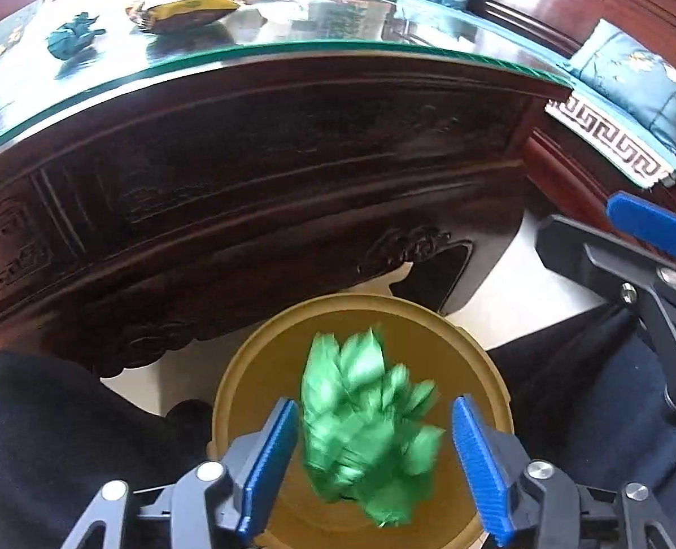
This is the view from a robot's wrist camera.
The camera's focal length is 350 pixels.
(1) The point at 240,381 is how far from point 335,216?
Solution: about 16.9 centimetres
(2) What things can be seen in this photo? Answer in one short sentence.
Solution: There is a crumpled green item, a round yellow-brown bin, a dark wooden table with a glass top, a light blue cushion, and gripper fingers with blue pads.
(3) Distance of point 545,205 from the lens?
Solution: about 76.3 centimetres
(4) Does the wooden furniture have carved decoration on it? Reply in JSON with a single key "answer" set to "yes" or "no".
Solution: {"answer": "yes"}
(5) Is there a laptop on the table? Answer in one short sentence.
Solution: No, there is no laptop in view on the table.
(6) Quick one: point 107,260 nearer the lens than the point at 240,381?
Solution: yes
(7) Please report how much more distance separates the camera from point 494,290 than from point 390,146.
Solution: about 41.2 centimetres
